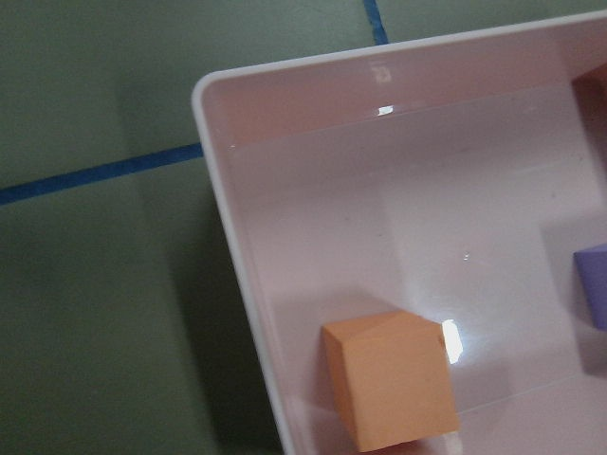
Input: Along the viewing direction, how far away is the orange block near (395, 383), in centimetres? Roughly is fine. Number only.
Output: 25
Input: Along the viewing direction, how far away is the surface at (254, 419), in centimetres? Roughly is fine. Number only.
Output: 30
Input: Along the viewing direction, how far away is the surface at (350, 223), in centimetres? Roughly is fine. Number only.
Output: 31
